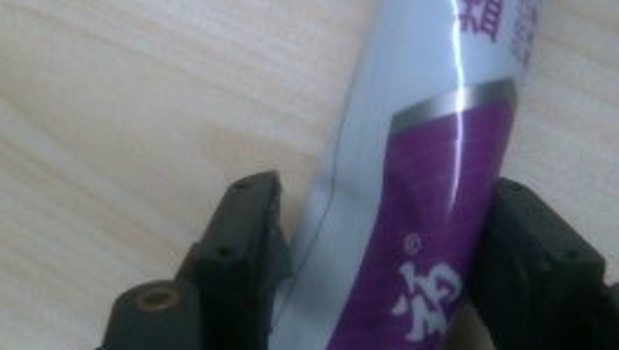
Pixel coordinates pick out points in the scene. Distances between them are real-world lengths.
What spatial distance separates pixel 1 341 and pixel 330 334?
9.5 cm

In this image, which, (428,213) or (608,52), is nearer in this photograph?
(428,213)

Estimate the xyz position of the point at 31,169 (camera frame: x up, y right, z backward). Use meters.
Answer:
(0.001, -0.070, -0.130)

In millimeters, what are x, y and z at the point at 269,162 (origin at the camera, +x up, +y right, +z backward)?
(3, -9, -122)

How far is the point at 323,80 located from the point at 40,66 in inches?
2.87

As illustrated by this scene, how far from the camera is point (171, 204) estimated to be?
125 millimetres

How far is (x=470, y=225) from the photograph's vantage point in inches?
3.15

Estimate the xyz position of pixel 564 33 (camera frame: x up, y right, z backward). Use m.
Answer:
(0.033, 0.059, -0.115)

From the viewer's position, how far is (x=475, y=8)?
0.09 meters

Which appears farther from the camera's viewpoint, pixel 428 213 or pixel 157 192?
pixel 157 192

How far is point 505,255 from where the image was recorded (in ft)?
0.25

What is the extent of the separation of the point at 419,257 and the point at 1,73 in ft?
0.38

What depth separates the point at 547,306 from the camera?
0.07 m

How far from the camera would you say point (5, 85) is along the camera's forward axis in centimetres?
13.3

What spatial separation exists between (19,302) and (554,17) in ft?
0.48

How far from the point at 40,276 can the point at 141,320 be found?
8.1cm

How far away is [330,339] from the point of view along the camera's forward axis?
0.08 m

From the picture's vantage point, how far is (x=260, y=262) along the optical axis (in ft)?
0.26

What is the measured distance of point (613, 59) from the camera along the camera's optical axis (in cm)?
11.3

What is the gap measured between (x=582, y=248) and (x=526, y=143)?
5.0cm
